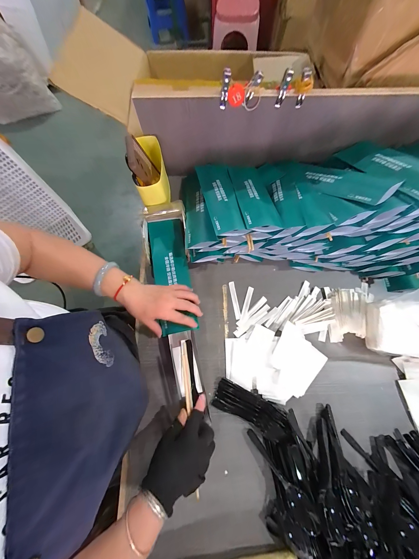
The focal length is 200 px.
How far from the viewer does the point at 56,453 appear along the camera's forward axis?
7.45 inches

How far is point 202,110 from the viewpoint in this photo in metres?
0.44

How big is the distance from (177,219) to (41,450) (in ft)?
1.51

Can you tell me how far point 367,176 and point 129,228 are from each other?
133.4 centimetres

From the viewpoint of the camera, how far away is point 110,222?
143.0 cm

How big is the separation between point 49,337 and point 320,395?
0.48 metres

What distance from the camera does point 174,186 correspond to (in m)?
0.60

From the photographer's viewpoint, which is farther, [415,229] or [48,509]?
[415,229]

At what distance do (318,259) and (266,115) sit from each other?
0.34 m

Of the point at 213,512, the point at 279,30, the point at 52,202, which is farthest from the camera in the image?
the point at 279,30

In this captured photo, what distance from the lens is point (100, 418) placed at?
236 millimetres

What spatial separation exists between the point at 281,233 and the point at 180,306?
24.9cm

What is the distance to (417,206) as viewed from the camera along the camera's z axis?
33.9 centimetres

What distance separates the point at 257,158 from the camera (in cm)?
53.1

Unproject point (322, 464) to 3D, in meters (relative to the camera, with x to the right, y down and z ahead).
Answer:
(0.202, 0.333, 0.364)

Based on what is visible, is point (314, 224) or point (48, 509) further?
point (314, 224)

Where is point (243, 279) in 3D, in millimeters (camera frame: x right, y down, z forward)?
(82, 0, 493)

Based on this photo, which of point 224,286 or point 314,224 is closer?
point 314,224

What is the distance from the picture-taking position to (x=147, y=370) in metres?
0.43

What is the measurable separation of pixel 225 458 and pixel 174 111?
733 mm

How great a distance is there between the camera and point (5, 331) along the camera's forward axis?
0.633 feet

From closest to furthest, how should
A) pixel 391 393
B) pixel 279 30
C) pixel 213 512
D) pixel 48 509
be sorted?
pixel 48 509
pixel 213 512
pixel 391 393
pixel 279 30

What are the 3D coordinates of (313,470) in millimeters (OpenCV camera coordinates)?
(185, 337, 358)
